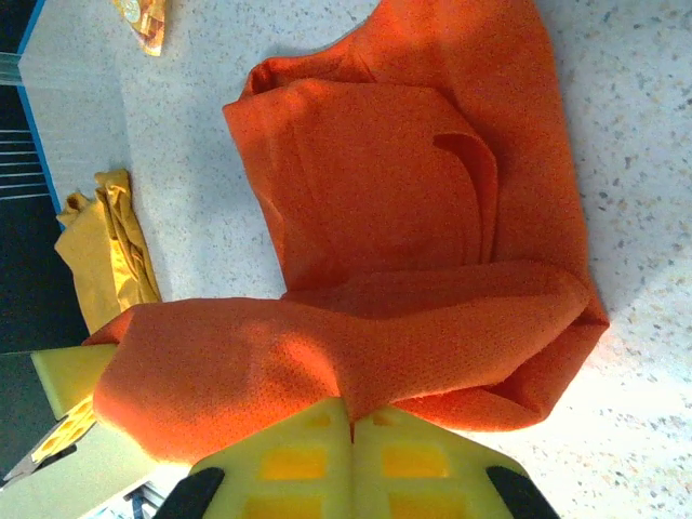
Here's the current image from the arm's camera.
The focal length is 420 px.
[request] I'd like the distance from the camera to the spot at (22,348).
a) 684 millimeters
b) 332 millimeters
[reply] a) 684 millimeters
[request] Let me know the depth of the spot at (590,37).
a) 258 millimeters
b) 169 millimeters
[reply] b) 169 millimeters
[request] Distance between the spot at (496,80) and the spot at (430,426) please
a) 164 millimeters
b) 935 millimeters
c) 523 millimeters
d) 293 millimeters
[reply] a) 164 millimeters
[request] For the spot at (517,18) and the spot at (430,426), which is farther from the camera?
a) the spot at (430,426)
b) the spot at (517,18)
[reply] b) the spot at (517,18)
